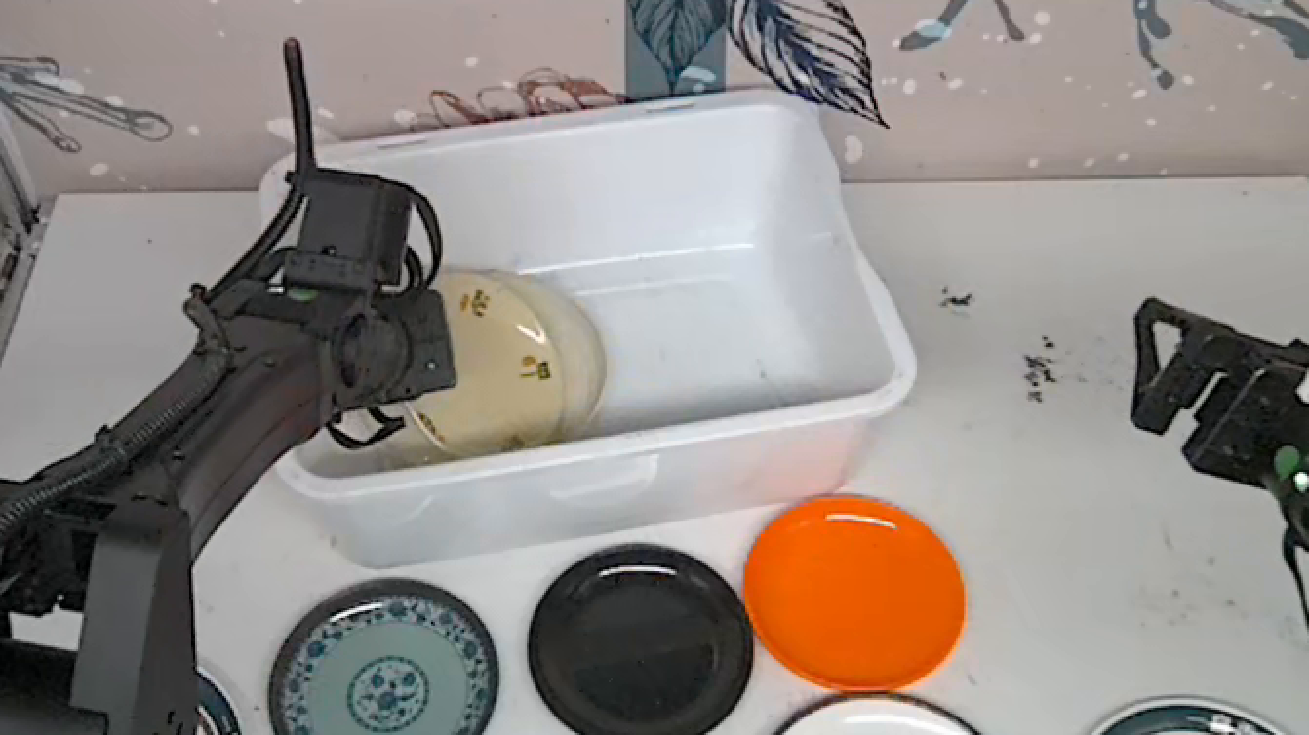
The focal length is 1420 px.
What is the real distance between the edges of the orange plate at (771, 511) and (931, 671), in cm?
15.5
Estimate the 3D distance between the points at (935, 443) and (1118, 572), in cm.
16.5
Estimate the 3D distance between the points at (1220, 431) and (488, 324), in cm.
55.8
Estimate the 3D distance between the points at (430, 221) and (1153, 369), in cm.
41.0
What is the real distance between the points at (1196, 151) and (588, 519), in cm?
66.8
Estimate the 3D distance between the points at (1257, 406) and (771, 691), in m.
0.391
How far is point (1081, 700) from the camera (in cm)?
92.9
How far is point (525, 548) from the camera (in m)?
1.009
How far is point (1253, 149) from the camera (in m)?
1.273
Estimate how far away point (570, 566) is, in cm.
99.7
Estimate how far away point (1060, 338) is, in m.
1.150
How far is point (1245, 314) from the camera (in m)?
1.169
